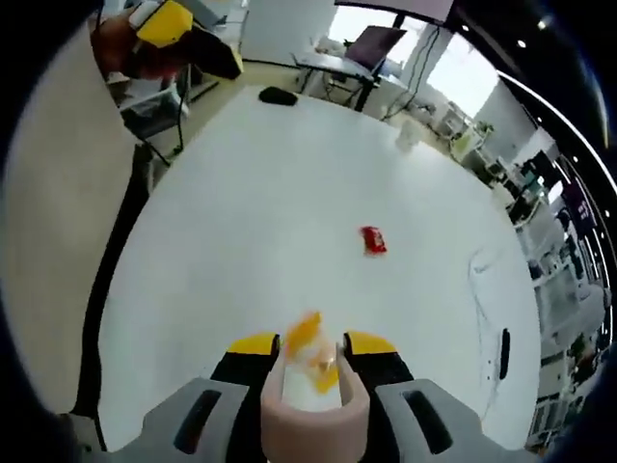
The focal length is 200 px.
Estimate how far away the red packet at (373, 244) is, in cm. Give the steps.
Real size ≈ 4.2 cm
Edges: (370, 225), (376, 255)
Size in pixels = √((376 - 370)² + (255 - 225)²) = 31 px
Depth = focal length × real size / size in pixels = 200 × 4.2 / 31 = 27.1 cm
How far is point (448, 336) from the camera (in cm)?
23.4
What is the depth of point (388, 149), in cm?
44.9
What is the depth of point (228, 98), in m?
1.854
